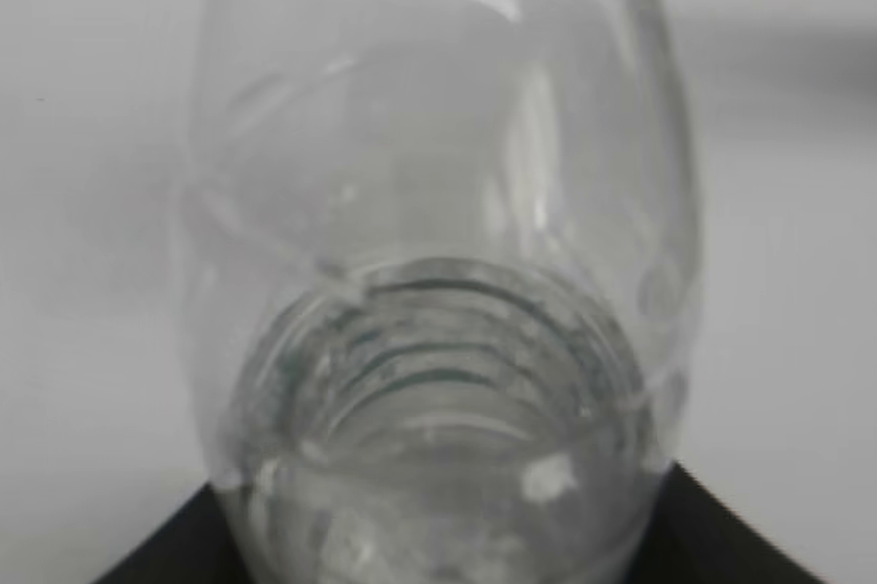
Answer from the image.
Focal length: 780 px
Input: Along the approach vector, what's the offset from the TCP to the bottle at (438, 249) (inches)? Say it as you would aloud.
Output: five inches
